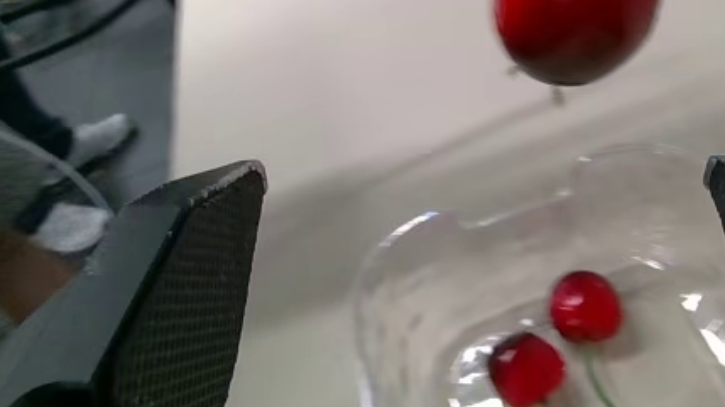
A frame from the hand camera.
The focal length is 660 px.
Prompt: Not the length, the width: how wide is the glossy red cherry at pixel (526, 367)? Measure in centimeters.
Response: roughly 3 centimeters

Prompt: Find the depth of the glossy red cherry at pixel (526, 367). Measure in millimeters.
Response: roughly 262 millimeters

